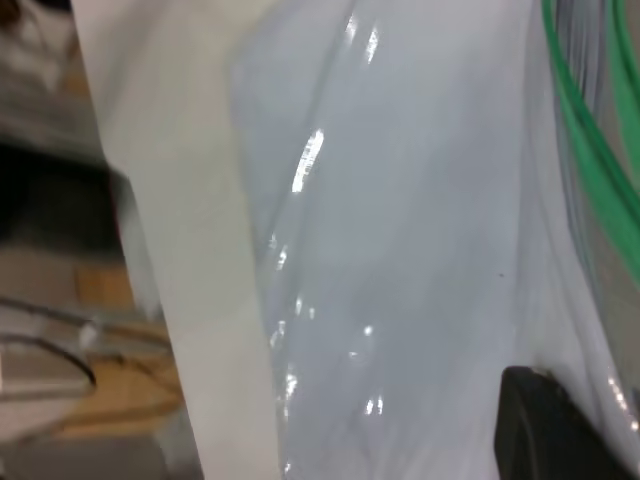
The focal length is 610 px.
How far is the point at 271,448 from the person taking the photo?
0.245m

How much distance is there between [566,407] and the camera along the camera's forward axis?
4.11 inches

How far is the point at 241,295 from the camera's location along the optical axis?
0.271 m

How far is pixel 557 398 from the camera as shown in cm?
10.8

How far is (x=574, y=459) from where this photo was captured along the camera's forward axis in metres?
0.089

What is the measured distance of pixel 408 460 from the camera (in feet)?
0.619

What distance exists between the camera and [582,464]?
0.087 meters

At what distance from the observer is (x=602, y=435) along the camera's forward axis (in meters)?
0.096
